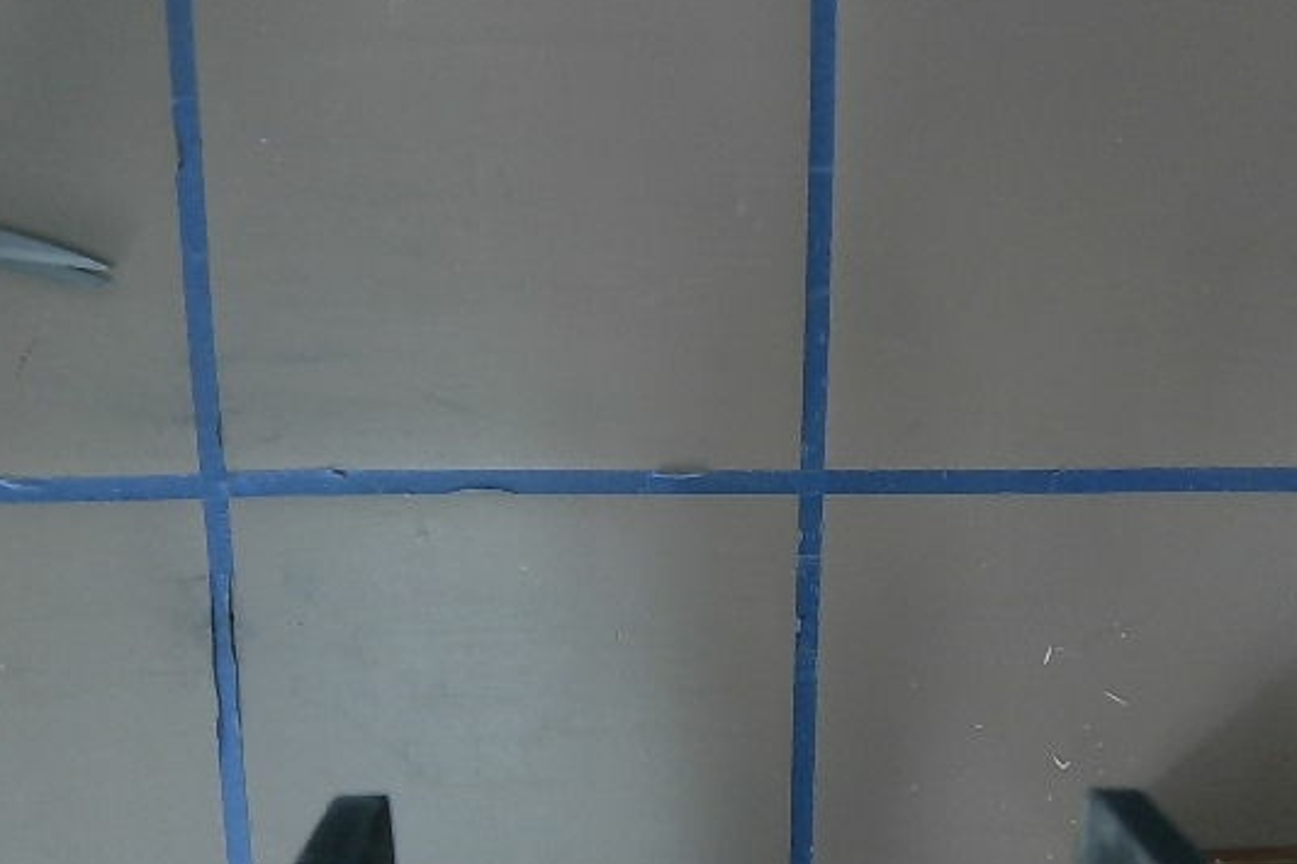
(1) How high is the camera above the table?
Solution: The camera is at 17.7 inches.
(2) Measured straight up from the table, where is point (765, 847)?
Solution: Its height is 0.0 inches.
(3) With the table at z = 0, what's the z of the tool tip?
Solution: The tips are 11.8 inches up.
